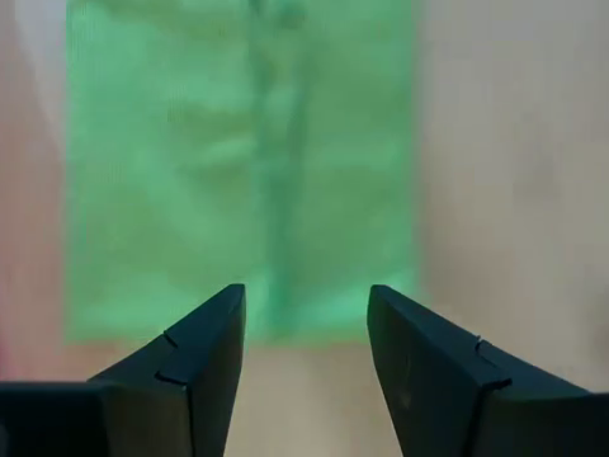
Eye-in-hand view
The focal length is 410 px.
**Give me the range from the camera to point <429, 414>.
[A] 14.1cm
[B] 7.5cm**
[B]

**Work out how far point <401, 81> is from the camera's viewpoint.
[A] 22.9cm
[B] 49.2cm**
[A]

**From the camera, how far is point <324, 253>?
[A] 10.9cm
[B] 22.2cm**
[B]

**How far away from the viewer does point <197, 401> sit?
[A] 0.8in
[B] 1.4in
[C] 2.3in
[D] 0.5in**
[C]

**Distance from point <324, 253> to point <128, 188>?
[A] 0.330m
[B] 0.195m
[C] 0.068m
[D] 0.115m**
[D]

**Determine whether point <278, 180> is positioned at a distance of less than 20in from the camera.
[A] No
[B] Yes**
[B]

